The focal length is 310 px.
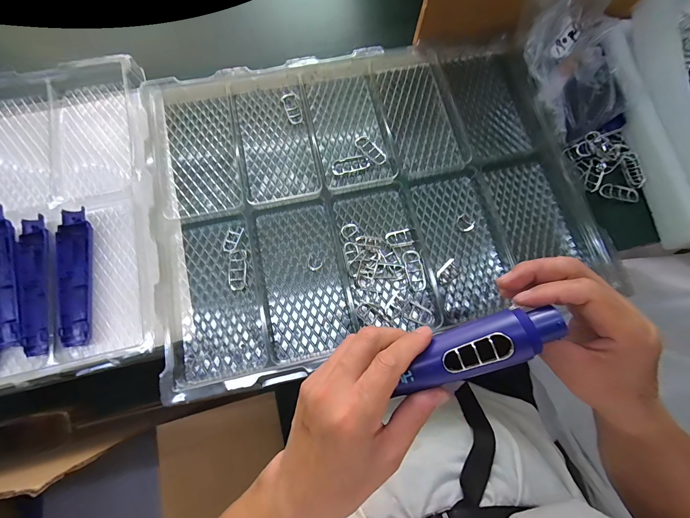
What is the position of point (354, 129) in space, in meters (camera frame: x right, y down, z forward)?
(0.014, -0.191, 0.453)

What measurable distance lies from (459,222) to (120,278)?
0.444 m

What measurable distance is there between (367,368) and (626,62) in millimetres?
585

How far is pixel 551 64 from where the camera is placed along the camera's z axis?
43.2cm

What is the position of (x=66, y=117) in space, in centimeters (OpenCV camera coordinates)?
(-40.1, -20.3, 44.1)

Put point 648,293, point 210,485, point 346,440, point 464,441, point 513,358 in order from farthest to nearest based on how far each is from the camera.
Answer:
point 648,293 → point 210,485 → point 464,441 → point 513,358 → point 346,440

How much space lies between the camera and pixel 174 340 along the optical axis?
361 mm

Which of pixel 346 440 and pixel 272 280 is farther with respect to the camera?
pixel 272 280

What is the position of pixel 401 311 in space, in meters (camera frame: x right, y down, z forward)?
(0.071, 0.066, 0.384)

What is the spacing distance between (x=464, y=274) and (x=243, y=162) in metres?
0.338

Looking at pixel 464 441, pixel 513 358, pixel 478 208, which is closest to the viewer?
pixel 513 358

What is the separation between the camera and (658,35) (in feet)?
1.476

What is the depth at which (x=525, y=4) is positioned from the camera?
428 millimetres

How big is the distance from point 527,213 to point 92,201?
0.588 metres

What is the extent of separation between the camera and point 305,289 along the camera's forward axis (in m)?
0.392

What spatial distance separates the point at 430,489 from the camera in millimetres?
307

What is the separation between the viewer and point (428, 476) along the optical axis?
31.6 cm

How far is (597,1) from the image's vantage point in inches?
17.25

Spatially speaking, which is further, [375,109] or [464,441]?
[375,109]

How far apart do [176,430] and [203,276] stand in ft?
0.852

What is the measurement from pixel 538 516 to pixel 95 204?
590mm

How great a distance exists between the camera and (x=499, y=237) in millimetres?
407

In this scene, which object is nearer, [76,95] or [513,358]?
[513,358]
